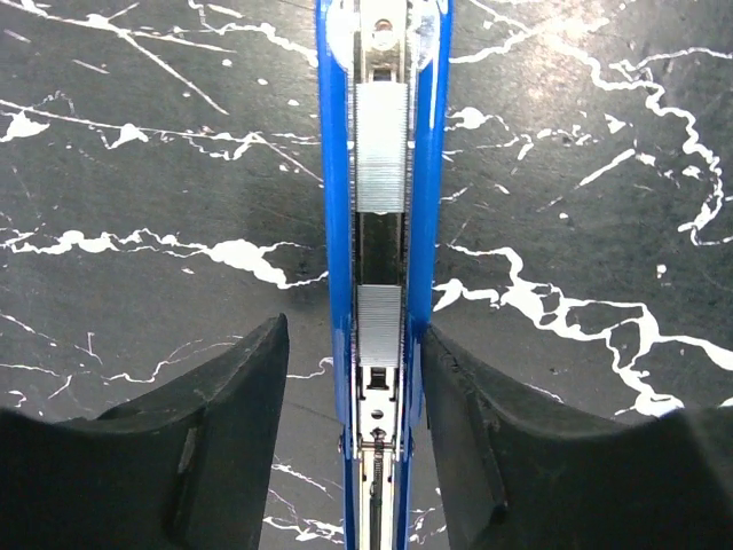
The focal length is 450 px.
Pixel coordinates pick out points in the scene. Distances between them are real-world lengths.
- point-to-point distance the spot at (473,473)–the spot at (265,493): 6.1 cm
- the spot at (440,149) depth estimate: 11.9 cm
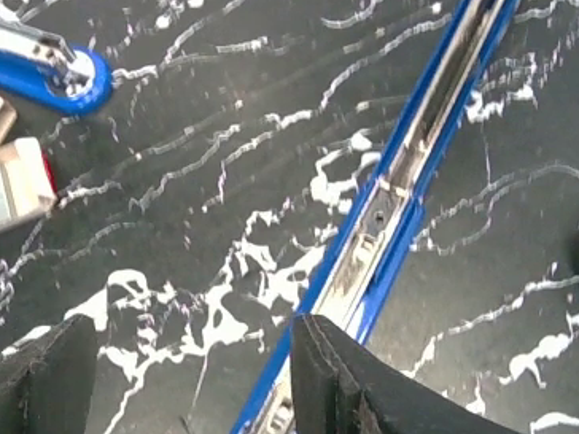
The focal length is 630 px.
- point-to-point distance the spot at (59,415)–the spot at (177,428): 18.0 cm
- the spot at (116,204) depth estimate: 31.9 cm
